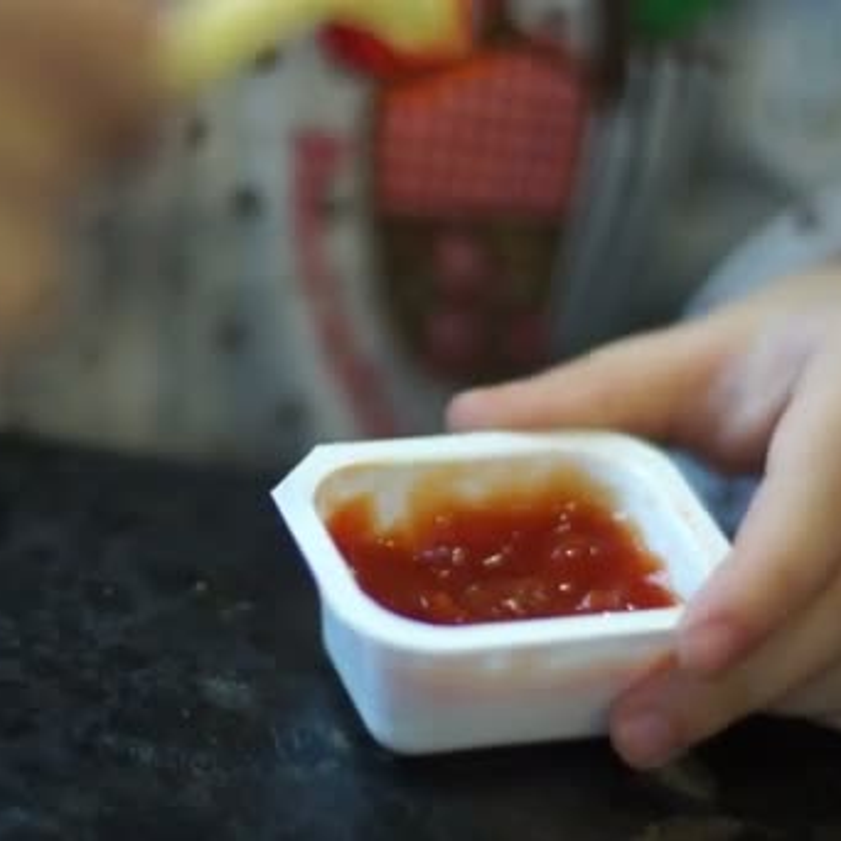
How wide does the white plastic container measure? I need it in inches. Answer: 2.1 in
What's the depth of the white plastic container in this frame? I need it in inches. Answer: 13.9 in
